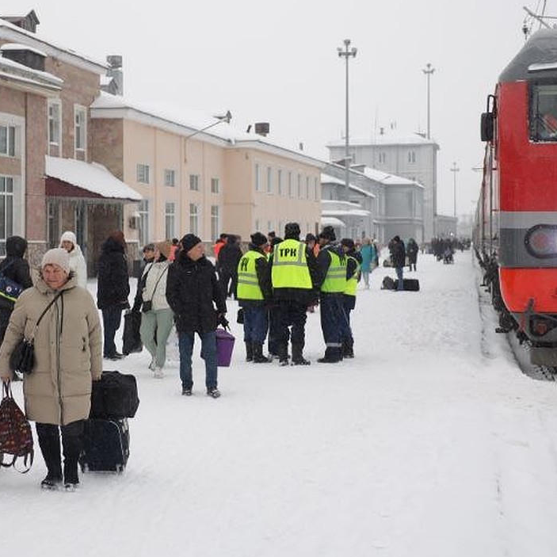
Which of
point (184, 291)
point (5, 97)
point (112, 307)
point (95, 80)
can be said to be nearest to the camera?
point (184, 291)

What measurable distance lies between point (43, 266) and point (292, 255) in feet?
21.6

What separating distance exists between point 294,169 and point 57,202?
2556cm

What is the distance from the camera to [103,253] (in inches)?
508

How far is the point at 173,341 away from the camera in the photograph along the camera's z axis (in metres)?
12.7

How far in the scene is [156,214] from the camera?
40.0 meters

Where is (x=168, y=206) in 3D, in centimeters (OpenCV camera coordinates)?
(-428, -280, 4174)

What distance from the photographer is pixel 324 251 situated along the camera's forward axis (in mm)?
13670

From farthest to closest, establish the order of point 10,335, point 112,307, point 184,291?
1. point 112,307
2. point 184,291
3. point 10,335

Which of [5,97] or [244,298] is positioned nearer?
[244,298]

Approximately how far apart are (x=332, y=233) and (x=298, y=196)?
44.2m

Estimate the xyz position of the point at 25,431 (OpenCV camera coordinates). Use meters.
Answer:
(-1.65, 1.00, 6.98)

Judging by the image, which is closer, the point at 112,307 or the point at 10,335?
the point at 10,335

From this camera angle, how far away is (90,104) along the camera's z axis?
3678 cm

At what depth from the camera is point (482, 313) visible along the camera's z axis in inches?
905

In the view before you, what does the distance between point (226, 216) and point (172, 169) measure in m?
7.46

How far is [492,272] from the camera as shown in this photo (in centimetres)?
1922

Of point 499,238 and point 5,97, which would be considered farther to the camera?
point 5,97

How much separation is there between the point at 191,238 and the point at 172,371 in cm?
268

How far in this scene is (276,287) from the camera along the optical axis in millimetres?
13194

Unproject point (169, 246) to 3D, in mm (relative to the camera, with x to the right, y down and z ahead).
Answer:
(-1241, -370, 12277)

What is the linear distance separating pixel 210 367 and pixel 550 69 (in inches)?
195

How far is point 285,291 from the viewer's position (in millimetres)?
13179
